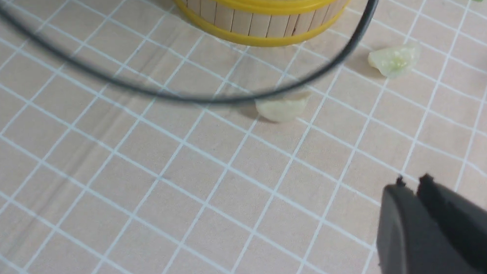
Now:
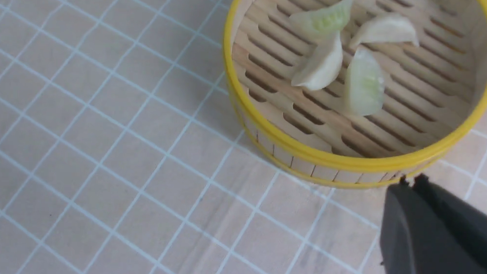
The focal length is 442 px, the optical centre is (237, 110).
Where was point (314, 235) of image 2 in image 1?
[232, 76]
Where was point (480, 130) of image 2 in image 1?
[359, 10]
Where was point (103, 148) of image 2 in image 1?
[49, 11]
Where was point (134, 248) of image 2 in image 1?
[76, 85]
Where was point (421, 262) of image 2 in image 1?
on the gripper
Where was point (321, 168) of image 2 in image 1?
[238, 16]
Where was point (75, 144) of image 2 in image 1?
[22, 8]
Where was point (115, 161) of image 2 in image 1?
[60, 22]
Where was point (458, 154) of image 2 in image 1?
[343, 25]
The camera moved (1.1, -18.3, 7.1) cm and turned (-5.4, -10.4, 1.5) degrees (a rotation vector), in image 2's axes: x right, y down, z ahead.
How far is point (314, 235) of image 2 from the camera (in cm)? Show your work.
In image 1: (232, 76)
Lens distortion: small
Without the rotation = (232, 76) rotated by (5.4, 10.4, -1.5) degrees = (312, 32)
Shift in y = 32 - 235 = -203 px
Pixels from centre = 32 - 110 = -78 px
Depth = (focal length · move down - pixels from centre · move ahead) / shift = (442 · (-18.3) - (-78) · 7.1) / (-203) = (-8088.6 - (-553.8)) / (-203) = -7534.8 / (-203) = 37.1 cm
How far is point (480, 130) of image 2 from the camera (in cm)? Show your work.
In image 1: (359, 10)
Lens distortion: small
Without the rotation = (359, 10) rotated by (5.4, 10.4, -1.5) degrees = (452, -49)
Shift in y = -49 - 130 = -179 px
Pixels from centre = -49 - 110 = -159 px
Depth = (focal length · move down - pixels from centre · move ahead) / shift = (442 · (-18.3) - (-159) · 7.1) / (-179) = (-8088.6 - (-1128.9)) / (-179) = -6959.7 / (-179) = 38.9 cm
